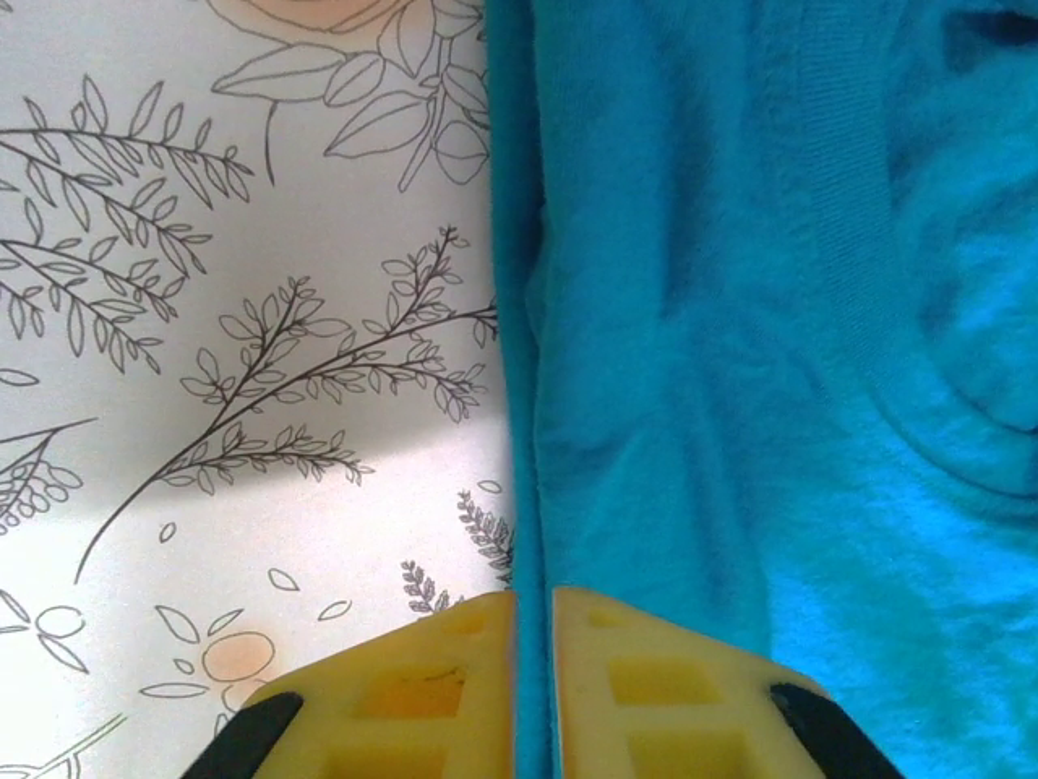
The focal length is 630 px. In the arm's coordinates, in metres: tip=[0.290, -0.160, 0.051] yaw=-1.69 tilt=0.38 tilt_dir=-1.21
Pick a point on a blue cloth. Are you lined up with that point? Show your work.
Blue cloth: pixel (766, 203)
Going straight down, the gripper lands at: (474, 514)
Gap right in the picture ≈ 0.044 m
Gap up in the picture ≈ 0.060 m
Picture right, in the arm's axes = (cos(yaw), sin(yaw)) = (cos(-1.69), sin(-1.69)) = (-0.119, -0.993)
Picture up, in the arm's axes = (-sin(yaw), cos(yaw)) = (0.993, -0.119)
Move = gap right * picture right + gap up * picture up = 0.044 * (-0.119, -0.993) + 0.060 * (0.993, -0.119) = (0.054, -0.051) m
Goal = tip + move = (0.290, -0.160) + (0.054, -0.051) = (0.344, -0.211) m
Distance to move = sqrt(0.054^2 + (-0.051)^2) = 0.074 m
Lined up (within 0.02 m)? 0.074 >= 0.02, so no
